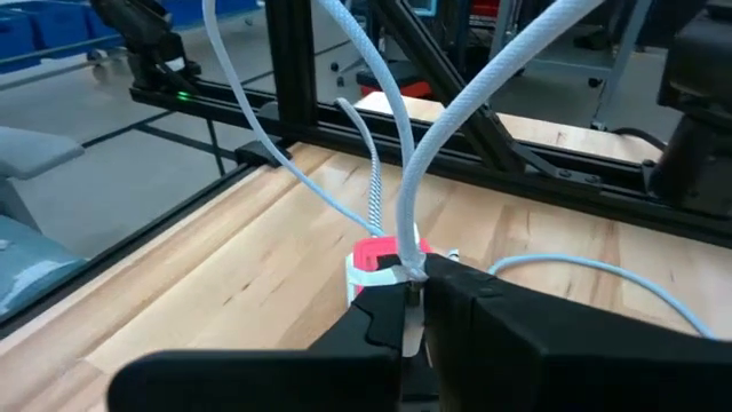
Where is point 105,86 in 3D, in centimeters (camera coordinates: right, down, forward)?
(-149.7, -69.9, 211.3)

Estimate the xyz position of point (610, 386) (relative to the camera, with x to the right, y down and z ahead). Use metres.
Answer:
(0.023, 0.017, 0.035)

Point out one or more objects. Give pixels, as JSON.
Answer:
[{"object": "USB plug", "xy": [408, 275]}]

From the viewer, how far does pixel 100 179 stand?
4.671 feet

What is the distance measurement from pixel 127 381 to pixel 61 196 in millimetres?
1716

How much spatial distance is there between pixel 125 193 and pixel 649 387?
1.597 meters

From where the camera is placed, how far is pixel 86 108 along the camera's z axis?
6.295 ft

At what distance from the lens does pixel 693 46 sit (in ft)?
0.802

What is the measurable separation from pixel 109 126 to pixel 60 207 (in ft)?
2.067

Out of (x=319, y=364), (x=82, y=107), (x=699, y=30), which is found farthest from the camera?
(x=82, y=107)

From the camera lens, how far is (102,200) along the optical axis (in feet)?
4.339

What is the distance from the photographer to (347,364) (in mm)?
35

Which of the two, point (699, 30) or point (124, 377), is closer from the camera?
point (124, 377)

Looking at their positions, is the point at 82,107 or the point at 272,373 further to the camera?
the point at 82,107

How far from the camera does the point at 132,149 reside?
1.575 metres

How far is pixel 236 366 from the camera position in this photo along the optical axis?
3.5 cm

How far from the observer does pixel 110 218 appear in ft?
4.114

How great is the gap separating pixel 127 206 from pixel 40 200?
343 mm
